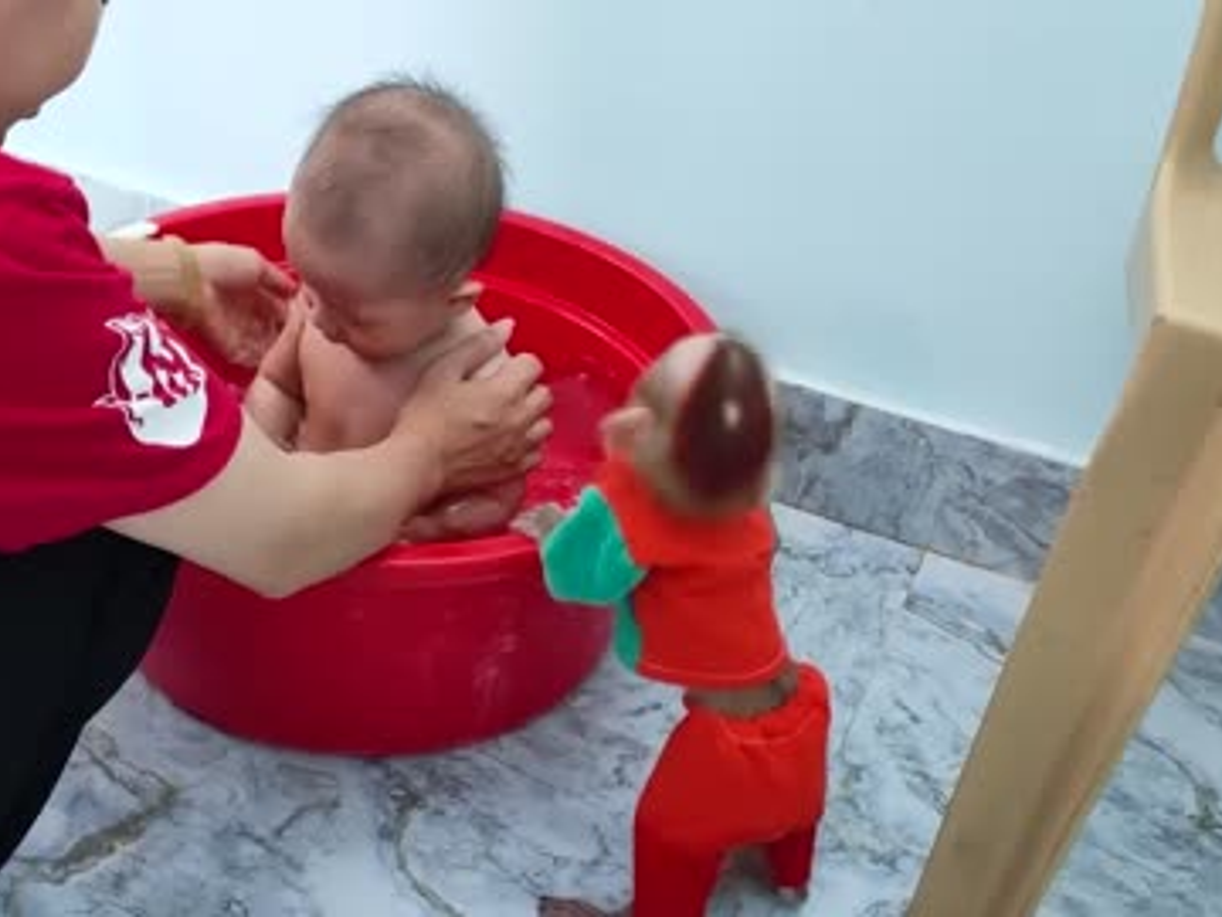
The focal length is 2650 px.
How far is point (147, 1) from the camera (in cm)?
212.9
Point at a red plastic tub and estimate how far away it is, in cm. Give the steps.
Pixel: (436, 596)
Opposite edges: (293, 745), (619, 256)
Size in pixels = √((619 − 293)² + (745 − 256)²) = 588 px
Physical size ≈ 40.0 cm
Depth = focal length × physical size / size in pixels = 2650 × 40.0 / 588 = 180.3 cm
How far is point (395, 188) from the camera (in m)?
1.703
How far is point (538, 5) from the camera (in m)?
1.945
